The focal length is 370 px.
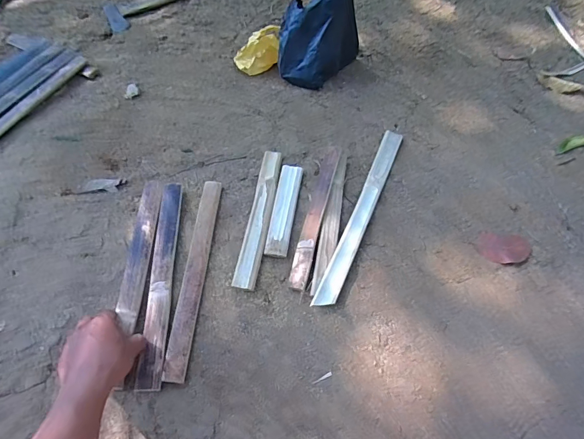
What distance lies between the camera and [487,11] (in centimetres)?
106.7

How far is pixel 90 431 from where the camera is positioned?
14.12 inches

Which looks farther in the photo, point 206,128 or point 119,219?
point 206,128

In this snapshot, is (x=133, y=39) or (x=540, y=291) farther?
(x=133, y=39)

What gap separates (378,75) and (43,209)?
0.787 m

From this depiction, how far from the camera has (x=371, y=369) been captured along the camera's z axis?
1.802ft

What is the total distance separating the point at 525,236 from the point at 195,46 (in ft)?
2.881

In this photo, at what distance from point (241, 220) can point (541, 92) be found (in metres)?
0.768

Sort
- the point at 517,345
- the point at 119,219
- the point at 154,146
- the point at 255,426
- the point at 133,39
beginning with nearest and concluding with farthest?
1. the point at 255,426
2. the point at 517,345
3. the point at 119,219
4. the point at 154,146
5. the point at 133,39

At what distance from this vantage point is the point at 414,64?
945 millimetres

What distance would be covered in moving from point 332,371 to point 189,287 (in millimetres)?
256

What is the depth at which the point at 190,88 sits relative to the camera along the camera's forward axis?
2.871ft

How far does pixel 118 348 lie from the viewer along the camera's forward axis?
454 millimetres

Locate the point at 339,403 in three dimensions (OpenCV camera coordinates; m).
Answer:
(0.067, 0.260, 0.525)

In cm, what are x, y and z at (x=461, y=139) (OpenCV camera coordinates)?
(36.4, -17.1, 79.5)

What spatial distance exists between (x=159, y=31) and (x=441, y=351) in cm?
101.9

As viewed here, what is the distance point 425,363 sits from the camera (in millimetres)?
555

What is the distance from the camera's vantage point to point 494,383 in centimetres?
54.3

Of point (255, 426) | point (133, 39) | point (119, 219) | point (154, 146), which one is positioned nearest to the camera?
point (255, 426)

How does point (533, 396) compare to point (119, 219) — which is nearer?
point (533, 396)

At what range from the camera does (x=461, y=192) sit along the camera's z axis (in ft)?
2.352

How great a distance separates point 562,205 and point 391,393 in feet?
1.619

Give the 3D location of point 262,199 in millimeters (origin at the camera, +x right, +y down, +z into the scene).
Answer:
(-55, -37, 689)
